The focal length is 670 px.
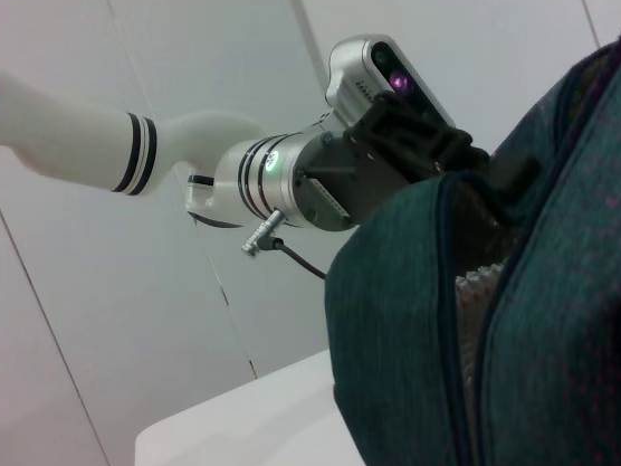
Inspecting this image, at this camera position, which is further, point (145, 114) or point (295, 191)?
point (145, 114)

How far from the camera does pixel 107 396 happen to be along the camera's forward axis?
1.49 metres

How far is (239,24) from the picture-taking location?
142.2 centimetres

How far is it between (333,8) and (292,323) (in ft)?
2.19

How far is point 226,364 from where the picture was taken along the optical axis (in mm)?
1506

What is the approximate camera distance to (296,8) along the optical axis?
4.705 ft

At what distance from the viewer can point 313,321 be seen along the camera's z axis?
150.8 centimetres

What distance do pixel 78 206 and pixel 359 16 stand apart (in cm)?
70.9

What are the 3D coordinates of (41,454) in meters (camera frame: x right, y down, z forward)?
(-0.586, 0.483, 1.477)

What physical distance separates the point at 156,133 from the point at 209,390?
108.5 centimetres

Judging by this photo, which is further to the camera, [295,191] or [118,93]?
[118,93]

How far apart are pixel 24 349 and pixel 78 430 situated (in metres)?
0.21

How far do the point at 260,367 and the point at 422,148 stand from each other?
126.0 centimetres

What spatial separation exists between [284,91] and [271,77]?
0.04m

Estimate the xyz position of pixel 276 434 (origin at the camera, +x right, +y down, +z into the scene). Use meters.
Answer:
(-0.029, 0.168, 0.565)

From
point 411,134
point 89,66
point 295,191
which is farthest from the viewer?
point 89,66

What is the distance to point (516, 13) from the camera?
788 mm

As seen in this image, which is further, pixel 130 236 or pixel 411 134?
pixel 130 236

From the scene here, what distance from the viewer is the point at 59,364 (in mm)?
1461

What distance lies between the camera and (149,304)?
1.48 meters

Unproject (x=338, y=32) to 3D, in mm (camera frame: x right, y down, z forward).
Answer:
(53, -374, 1275)

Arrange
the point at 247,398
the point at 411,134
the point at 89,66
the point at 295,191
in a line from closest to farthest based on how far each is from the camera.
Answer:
the point at 411,134 → the point at 295,191 → the point at 247,398 → the point at 89,66

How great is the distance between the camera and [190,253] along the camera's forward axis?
1470 millimetres
